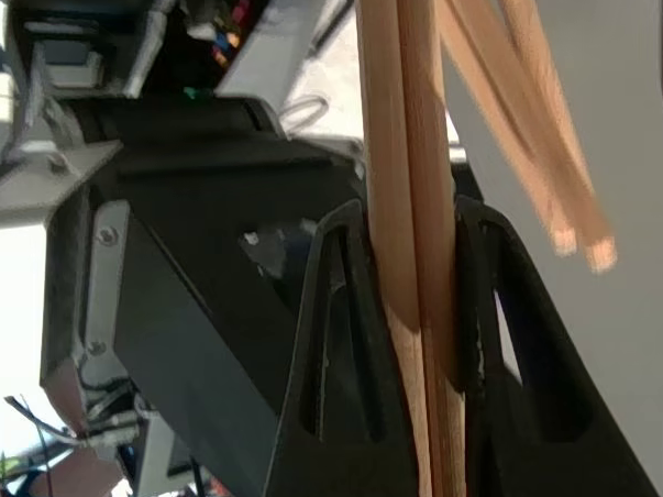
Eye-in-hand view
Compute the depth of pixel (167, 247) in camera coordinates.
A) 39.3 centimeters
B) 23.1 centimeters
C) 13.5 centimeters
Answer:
A
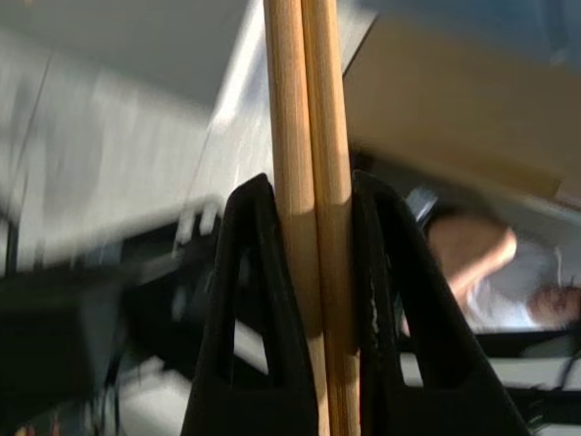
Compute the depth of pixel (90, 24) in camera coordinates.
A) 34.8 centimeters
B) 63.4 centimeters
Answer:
A
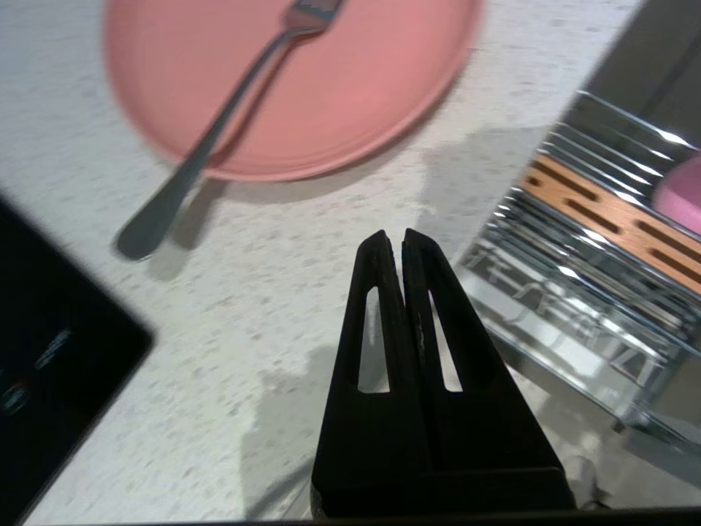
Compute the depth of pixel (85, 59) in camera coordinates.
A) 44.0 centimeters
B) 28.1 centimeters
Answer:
B
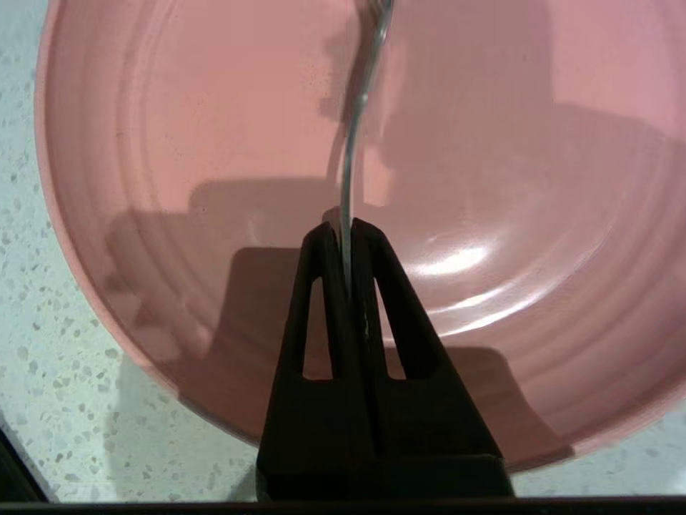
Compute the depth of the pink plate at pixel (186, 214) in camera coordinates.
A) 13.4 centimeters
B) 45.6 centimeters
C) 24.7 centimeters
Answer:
A
